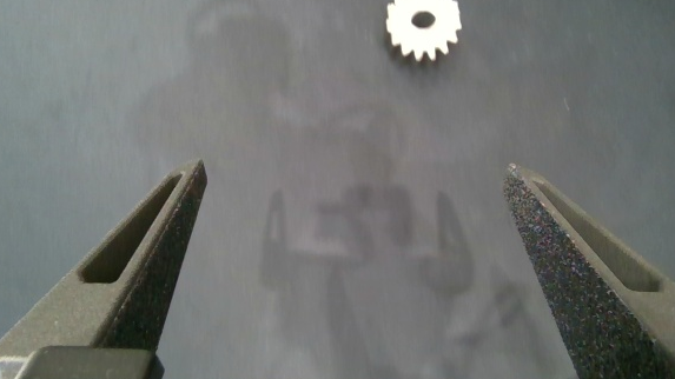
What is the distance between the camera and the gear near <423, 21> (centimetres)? Around 23.1 cm.
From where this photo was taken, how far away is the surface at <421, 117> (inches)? Close to 9.7 in.
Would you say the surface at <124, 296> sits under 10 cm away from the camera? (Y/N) Y
